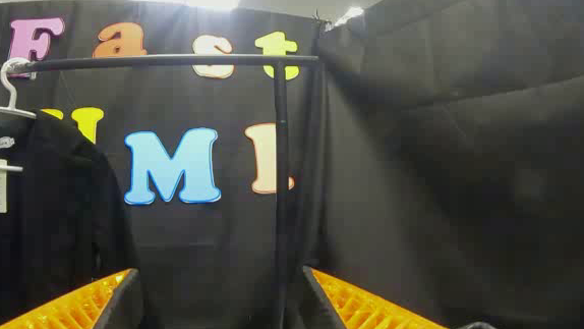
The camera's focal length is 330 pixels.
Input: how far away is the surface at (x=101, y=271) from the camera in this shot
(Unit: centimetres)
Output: It's roughly 46.7 centimetres from the lens.
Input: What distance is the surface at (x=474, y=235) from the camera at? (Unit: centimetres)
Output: Roughly 70.4 centimetres.
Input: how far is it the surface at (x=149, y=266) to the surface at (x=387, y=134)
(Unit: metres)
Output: Estimated: 0.939 metres.
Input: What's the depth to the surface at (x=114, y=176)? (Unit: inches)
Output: I'd estimate 18.9 inches.
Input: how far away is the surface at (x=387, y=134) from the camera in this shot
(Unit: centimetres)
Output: I'd say 99.3 centimetres.
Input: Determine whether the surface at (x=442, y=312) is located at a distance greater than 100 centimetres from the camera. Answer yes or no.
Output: no
